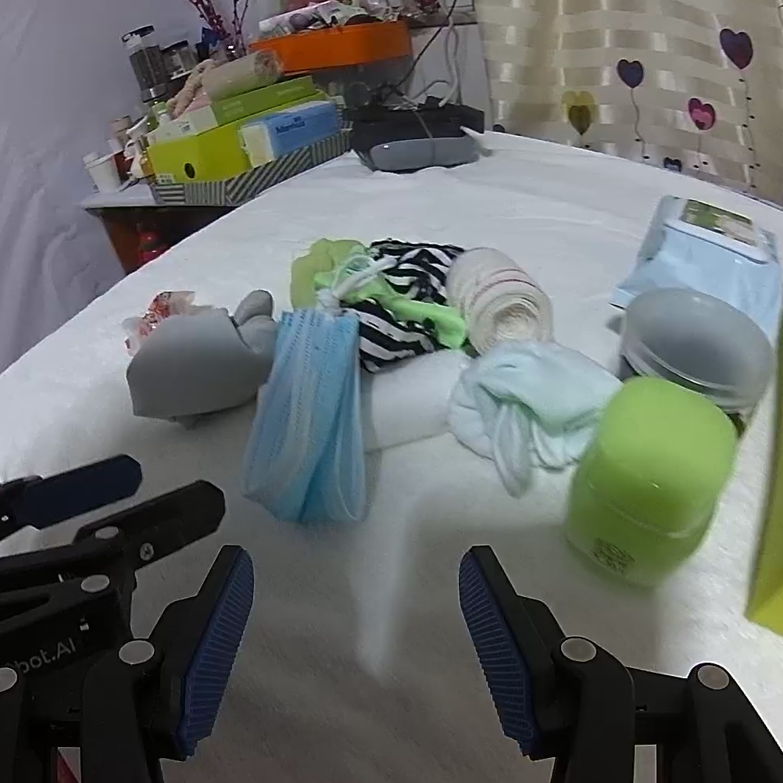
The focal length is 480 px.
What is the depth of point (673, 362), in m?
0.144
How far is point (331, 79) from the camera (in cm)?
69.7
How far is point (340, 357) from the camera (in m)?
0.181
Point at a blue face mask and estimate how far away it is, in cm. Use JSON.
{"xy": [312, 428], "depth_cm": 17.4}
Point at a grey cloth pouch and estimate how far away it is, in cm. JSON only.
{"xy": [191, 373], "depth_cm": 22.6}
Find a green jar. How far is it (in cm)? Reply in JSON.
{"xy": [648, 483], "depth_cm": 11.6}
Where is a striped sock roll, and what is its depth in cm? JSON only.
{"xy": [398, 338], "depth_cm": 19.6}
